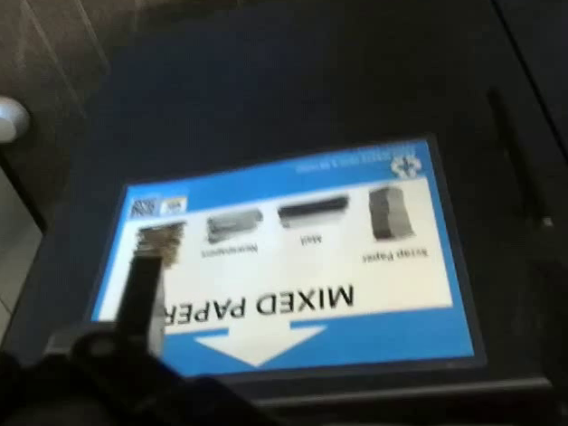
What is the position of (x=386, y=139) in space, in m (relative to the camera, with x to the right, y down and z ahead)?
(0.089, -0.065, 0.593)

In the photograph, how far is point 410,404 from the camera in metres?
0.423

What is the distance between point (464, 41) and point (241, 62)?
0.789ft

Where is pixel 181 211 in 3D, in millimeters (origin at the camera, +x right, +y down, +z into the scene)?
(-92, -2, 587)

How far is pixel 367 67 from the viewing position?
686mm

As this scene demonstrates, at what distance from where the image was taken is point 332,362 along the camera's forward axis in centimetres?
44.1

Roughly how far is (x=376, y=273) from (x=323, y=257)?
0.144 feet

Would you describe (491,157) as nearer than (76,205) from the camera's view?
Yes

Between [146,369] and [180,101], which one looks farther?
[180,101]

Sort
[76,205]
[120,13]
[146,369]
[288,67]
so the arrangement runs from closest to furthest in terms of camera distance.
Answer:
[146,369]
[76,205]
[288,67]
[120,13]

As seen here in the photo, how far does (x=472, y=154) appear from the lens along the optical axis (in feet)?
1.820

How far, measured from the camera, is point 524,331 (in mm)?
428

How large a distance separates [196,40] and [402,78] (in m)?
0.294

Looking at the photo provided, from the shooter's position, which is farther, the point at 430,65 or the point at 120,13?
the point at 120,13

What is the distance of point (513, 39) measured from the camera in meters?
0.660

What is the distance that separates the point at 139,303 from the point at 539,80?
21.67 inches

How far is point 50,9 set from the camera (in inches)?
38.52

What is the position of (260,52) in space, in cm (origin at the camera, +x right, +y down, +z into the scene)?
(-2.7, -18.7, 76.3)

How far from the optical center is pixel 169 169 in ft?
2.093

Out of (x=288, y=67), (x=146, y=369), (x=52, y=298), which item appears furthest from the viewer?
(x=288, y=67)

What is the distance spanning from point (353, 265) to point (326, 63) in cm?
29.0

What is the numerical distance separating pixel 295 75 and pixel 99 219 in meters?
0.260

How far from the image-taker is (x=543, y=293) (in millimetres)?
158
